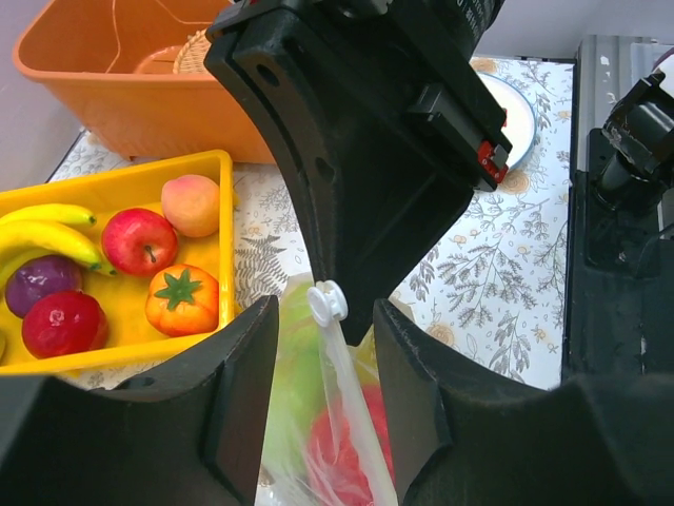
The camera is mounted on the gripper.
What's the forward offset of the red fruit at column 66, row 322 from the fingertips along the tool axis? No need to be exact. 128 millimeters
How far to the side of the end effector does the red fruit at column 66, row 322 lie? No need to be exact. 261 millimeters left
